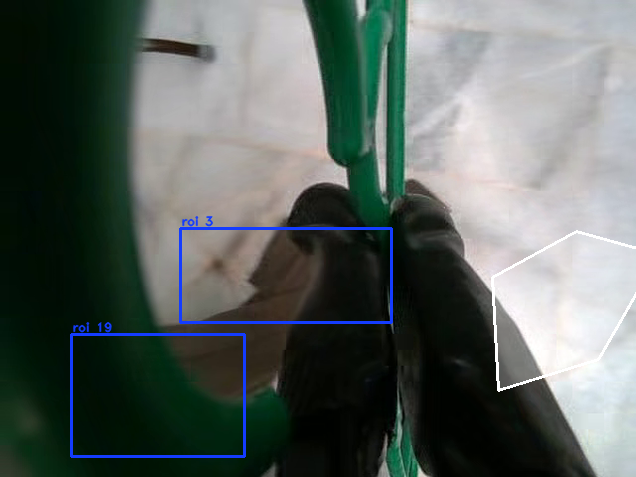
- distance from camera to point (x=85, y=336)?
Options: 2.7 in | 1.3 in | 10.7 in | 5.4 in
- 2.7 in
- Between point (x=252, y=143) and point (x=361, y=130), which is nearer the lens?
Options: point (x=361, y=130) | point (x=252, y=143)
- point (x=361, y=130)
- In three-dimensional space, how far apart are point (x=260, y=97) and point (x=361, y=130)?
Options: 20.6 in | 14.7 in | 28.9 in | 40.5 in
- 28.9 in
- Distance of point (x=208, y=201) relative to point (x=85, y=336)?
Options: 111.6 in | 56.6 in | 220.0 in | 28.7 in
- 28.7 in
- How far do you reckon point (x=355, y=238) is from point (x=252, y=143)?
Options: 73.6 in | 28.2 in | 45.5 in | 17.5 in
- 28.2 in
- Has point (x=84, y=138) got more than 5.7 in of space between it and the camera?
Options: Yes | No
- No
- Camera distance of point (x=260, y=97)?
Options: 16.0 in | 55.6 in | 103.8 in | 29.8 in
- 29.8 in
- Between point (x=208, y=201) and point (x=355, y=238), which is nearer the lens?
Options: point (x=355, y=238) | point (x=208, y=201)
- point (x=355, y=238)
